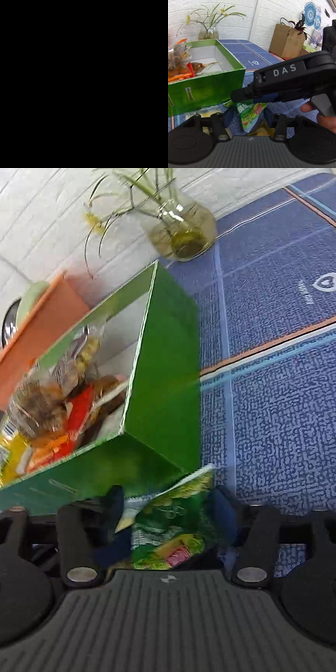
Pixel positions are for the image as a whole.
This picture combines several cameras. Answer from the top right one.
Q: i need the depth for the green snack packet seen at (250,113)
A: 0.135 meters
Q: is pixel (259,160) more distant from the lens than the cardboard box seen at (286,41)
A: No
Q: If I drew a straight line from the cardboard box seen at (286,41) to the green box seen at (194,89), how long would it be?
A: 0.659 meters
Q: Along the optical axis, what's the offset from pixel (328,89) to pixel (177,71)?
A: 0.030 meters
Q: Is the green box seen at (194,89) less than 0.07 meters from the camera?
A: No
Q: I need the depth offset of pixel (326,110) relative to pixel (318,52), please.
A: 0.023 meters
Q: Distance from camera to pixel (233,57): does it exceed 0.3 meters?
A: No
